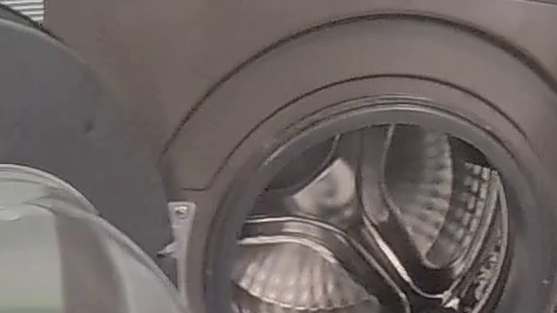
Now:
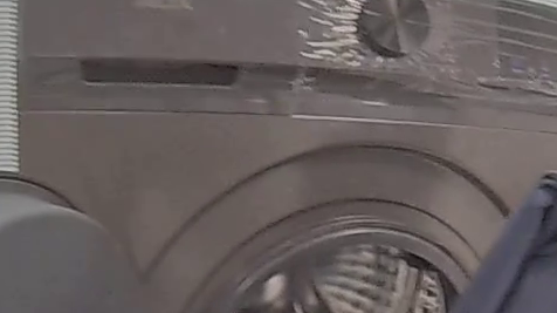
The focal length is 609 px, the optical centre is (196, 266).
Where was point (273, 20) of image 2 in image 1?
out of view
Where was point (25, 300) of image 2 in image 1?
out of view
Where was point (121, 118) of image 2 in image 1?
out of view
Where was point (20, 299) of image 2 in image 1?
out of view
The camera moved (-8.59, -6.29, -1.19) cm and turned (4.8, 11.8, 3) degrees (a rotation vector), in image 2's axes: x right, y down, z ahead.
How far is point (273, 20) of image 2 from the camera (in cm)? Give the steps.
Same point in image 1: out of view, so can't triangulate
Depth by eye ≈ 44.2 cm
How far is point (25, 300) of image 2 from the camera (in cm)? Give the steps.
Same point in image 1: out of view, so can't triangulate
Depth by eye ≈ 24.9 cm
